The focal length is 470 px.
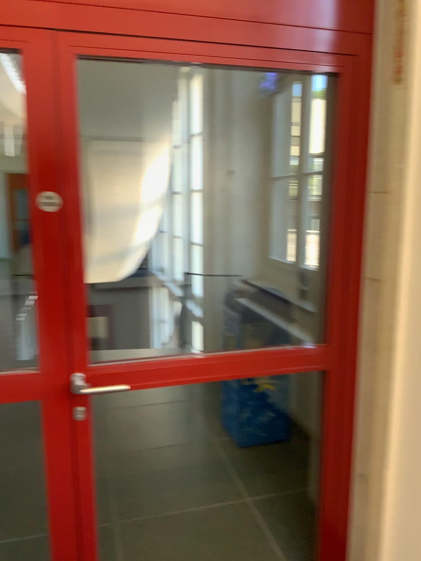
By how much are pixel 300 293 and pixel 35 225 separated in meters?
2.15

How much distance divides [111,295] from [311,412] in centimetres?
218

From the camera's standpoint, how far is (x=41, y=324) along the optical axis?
57.8 inches

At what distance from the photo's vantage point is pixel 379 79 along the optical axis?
158cm

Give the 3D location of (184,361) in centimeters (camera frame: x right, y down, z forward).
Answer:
(-9, 30, 162)

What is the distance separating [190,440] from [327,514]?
1457 millimetres

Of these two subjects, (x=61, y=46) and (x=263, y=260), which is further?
(x=263, y=260)

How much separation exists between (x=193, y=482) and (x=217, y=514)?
31 cm

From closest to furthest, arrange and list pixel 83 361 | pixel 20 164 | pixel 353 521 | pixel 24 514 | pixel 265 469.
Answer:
pixel 20 164 → pixel 83 361 → pixel 353 521 → pixel 24 514 → pixel 265 469

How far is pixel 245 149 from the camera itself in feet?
13.0

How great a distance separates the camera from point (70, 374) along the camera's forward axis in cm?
150

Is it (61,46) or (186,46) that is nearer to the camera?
(61,46)

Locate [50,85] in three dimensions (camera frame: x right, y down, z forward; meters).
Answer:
(-0.46, -0.54, 1.35)

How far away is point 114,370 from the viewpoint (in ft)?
5.14

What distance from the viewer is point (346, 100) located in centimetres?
161

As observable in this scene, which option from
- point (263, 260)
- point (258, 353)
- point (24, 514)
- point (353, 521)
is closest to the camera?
point (258, 353)

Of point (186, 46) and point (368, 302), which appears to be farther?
point (368, 302)

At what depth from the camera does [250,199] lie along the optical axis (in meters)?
3.96

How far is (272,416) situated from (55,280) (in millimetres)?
2196

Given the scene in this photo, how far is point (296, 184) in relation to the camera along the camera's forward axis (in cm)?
320

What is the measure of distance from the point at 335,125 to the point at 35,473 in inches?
99.5

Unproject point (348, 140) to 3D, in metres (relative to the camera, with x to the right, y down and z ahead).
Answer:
(0.48, -0.47, 1.63)

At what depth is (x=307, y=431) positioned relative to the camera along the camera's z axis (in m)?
3.27
